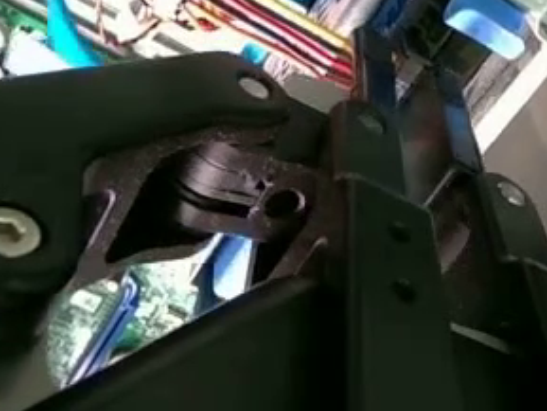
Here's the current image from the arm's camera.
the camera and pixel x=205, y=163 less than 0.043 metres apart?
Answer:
no
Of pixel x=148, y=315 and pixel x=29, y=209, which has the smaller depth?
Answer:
pixel x=29, y=209
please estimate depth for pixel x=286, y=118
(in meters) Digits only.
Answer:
0.113
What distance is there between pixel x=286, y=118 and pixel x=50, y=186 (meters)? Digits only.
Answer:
0.044
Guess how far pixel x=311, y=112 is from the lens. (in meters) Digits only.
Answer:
0.119
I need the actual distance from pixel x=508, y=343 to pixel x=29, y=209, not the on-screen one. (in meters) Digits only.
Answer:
0.060
